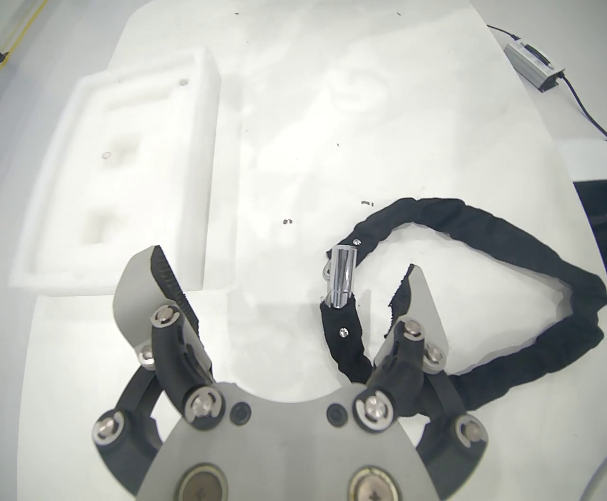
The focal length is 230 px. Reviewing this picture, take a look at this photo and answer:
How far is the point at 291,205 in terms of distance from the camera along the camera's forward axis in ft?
0.780

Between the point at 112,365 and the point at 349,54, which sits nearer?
the point at 112,365

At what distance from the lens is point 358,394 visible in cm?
6.2

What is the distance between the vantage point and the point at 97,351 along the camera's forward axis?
21.9 centimetres

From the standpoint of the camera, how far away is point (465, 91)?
0.811ft

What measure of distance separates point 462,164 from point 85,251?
0.393 meters

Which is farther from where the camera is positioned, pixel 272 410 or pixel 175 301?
pixel 175 301

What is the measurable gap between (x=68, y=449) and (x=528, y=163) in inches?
21.29

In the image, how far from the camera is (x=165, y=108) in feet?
0.879

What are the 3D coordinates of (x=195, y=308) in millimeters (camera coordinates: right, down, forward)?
(-93, 53, 221)

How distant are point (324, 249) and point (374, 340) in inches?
3.61

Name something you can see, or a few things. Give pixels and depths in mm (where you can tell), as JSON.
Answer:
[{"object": "small power brick", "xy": [533, 63]}, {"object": "foam tray", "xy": [119, 156], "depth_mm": 258}, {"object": "chain", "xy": [524, 248]}]

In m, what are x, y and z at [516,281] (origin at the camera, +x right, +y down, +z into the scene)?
(0.196, 0.023, 0.185)

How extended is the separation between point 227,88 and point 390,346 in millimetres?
364

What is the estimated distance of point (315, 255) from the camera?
0.219 metres

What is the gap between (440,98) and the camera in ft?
0.818

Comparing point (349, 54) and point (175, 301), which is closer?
point (175, 301)

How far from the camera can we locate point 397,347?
0.079m
